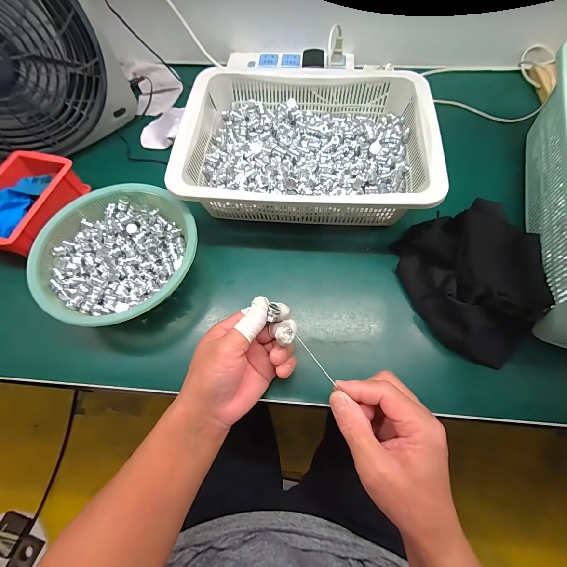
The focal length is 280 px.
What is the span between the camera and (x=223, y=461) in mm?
531

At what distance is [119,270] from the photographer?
0.35 meters

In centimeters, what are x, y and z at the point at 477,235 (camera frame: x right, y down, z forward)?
(21.8, -5.4, 31.6)

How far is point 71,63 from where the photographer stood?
0.39 metres

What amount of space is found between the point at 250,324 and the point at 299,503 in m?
0.42

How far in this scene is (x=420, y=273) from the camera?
347mm

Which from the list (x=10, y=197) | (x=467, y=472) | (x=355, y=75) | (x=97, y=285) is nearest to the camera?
(x=97, y=285)

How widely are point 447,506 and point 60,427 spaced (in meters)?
1.38

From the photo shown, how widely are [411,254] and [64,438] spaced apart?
1.35 m

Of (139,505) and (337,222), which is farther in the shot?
(337,222)

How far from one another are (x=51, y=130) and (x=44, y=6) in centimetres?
15.4

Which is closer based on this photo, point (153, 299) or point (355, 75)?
point (153, 299)

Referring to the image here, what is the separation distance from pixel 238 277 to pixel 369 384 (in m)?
0.22

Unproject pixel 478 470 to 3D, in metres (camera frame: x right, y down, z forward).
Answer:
(0.720, 0.693, 1.038)

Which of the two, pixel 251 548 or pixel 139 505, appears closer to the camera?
pixel 139 505

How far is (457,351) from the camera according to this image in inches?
12.47

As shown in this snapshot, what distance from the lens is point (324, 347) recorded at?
333mm

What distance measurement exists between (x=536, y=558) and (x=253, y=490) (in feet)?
3.41

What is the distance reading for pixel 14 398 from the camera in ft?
3.82

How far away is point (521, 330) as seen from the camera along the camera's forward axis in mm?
317

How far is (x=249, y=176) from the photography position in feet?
1.22

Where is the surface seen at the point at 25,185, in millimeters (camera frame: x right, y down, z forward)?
(-358, -136, 389)

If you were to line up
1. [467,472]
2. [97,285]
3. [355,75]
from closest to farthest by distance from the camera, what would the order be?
1. [97,285]
2. [355,75]
3. [467,472]
